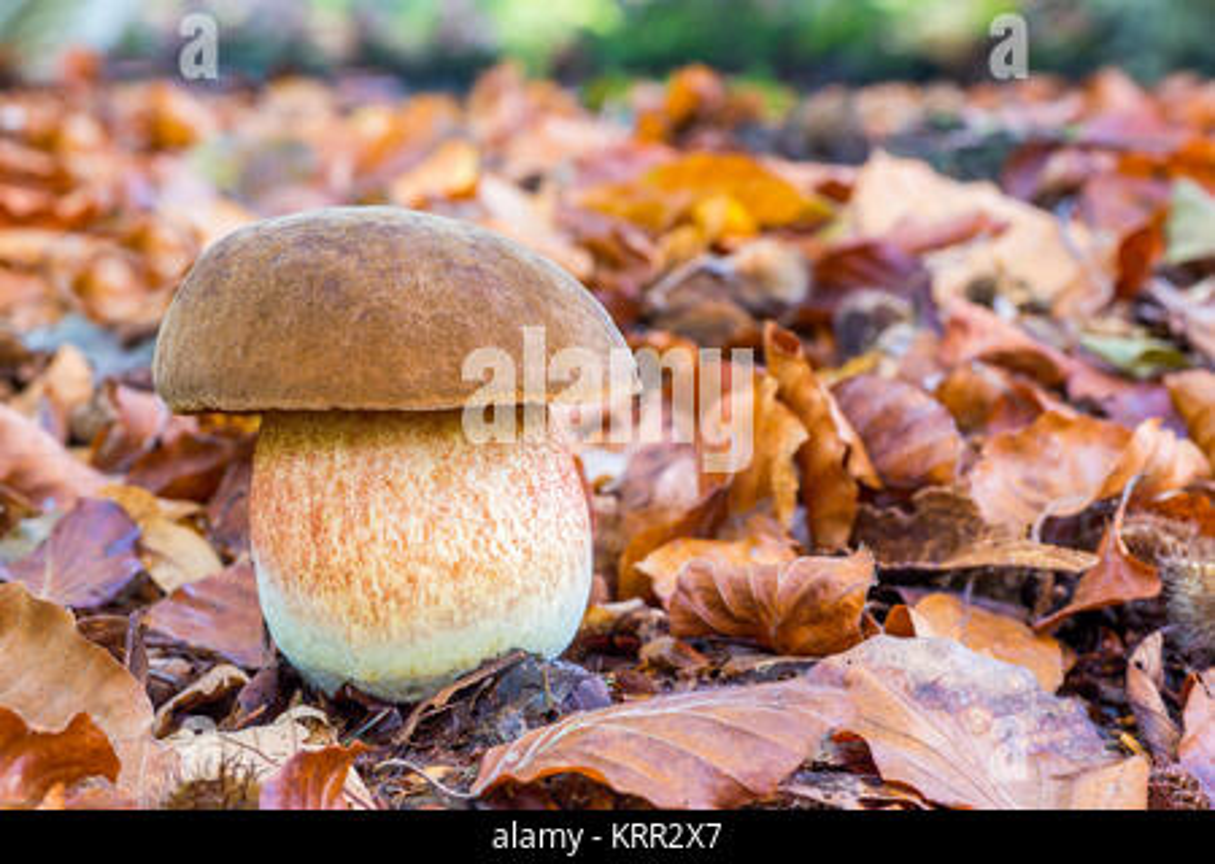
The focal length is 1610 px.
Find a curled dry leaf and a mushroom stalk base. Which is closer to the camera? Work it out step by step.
Curled dry leaf: at (676, 746), depth ≈ 29.3 cm
Mushroom stalk base: at (414, 546), depth ≈ 34.1 cm
Compare the depths: 29.3 < 34.1
Closer: curled dry leaf
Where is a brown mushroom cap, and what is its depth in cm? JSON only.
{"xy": [371, 317], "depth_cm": 31.7}
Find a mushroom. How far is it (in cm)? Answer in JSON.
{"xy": [392, 436], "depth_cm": 34.2}
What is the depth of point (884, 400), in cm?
42.4
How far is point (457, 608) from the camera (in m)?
0.343
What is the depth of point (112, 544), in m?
0.408
